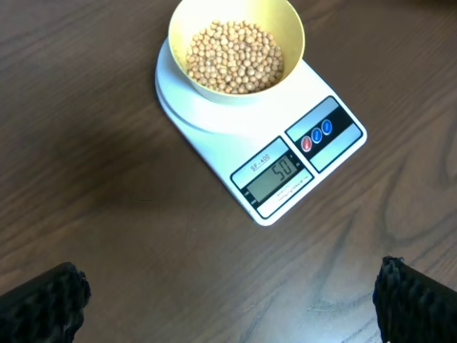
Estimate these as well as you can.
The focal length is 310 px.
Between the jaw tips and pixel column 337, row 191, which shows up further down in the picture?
the jaw tips

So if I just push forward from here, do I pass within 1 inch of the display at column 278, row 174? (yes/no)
no

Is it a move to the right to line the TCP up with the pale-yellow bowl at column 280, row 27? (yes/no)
yes

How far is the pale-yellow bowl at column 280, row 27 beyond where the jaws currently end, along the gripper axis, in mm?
257 millimeters

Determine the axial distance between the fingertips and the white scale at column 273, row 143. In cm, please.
22.0 centimeters

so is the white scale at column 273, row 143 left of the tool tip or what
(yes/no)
no

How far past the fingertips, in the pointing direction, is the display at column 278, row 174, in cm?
20.2 centimeters

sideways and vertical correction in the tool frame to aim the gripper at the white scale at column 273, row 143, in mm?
right by 41 millimeters, down by 39 millimeters

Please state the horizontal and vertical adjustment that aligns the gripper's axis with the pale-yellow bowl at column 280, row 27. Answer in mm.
right by 46 millimeters, up by 67 millimeters

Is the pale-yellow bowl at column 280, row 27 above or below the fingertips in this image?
above

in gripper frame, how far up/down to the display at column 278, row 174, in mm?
down by 65 millimeters

